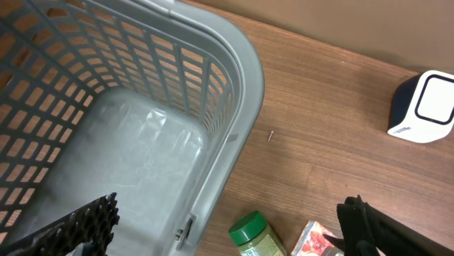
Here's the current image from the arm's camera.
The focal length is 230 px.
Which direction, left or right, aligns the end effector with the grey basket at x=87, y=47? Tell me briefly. Hmm, left.
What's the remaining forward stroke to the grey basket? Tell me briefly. Around 267 mm to go.
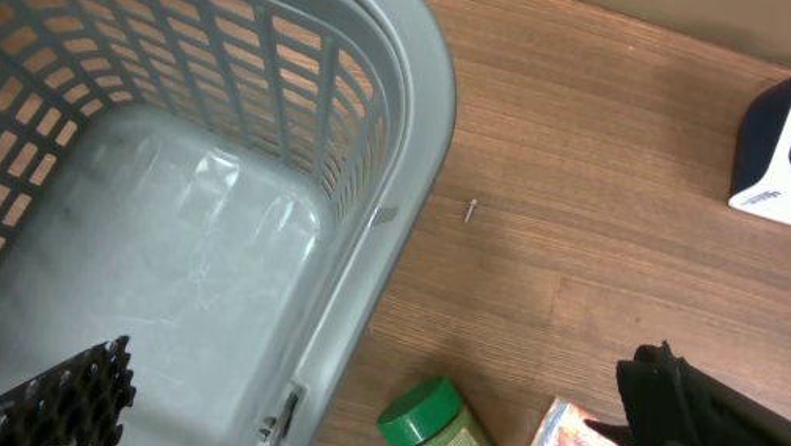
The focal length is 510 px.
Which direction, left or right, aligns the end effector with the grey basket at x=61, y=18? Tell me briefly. Hmm, left.
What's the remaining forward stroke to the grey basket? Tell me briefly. Around 273 mm to go.
